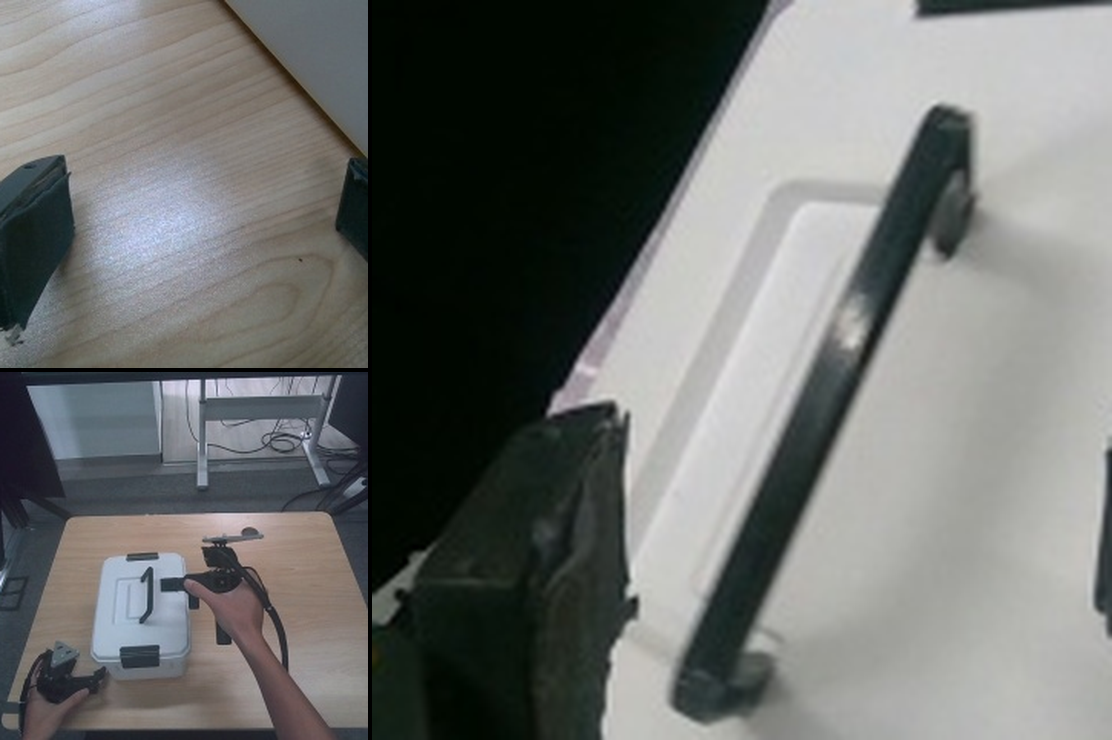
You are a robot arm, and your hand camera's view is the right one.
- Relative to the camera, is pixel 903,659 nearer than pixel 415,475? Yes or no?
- yes
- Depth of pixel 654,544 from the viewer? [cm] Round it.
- 24 cm
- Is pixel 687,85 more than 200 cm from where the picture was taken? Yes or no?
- no
